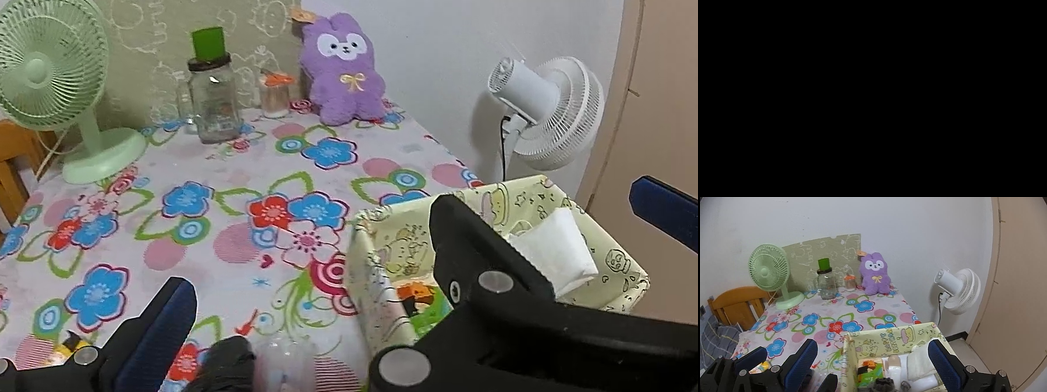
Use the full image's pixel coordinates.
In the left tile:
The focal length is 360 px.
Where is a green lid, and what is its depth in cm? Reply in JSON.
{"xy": [208, 44], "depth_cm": 50.4}
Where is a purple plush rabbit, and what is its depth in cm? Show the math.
Position in the image: (343, 80)
Edge pixels: (311, 78), (374, 61)
Size in the image = √((374 − 311)² + (78 − 61)²) = 65 px
Actual size ≈ 11.7 cm
Depth = focal length × actual size ÷ size in the image = 360 × 11.7 ÷ 65 = 64.8 cm
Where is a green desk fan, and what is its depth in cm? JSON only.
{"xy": [52, 89], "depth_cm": 36.5}
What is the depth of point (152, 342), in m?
0.080
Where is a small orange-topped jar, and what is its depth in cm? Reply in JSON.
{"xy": [273, 94], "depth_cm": 63.0}
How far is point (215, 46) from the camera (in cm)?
51.1
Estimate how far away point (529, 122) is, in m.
0.741
